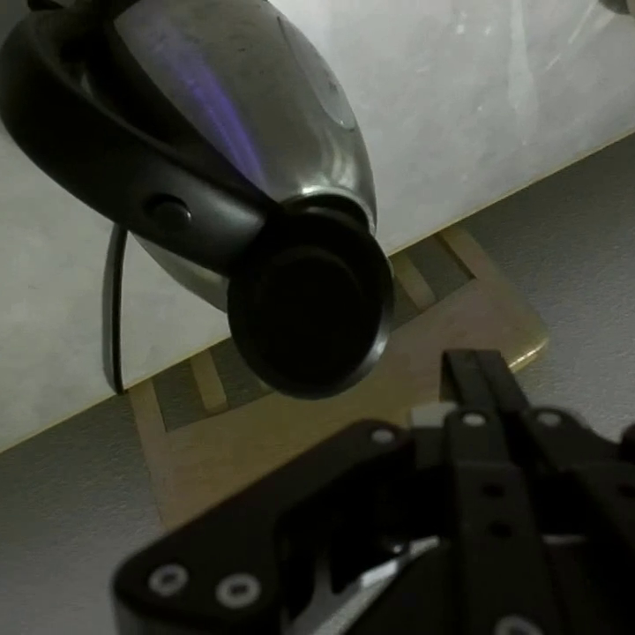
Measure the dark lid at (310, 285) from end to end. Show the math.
Physical size ≈ 8.3 cm
Opposite edges: (310, 211), (310, 398)
Apparent size = 398 − 211 = 187 px
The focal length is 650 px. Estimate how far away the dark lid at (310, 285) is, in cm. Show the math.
Depth = focal length × physical size ÷ apparent size = 650 × 8.3 ÷ 187 = 28.9 cm
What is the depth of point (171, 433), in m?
0.66
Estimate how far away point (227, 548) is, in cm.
9.1
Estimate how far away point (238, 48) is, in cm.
33.7
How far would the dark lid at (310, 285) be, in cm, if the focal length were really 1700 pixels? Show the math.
Depth = focal length × physical size ÷ apparent size = 1700 × 8.3 ÷ 187 = 75.5 cm
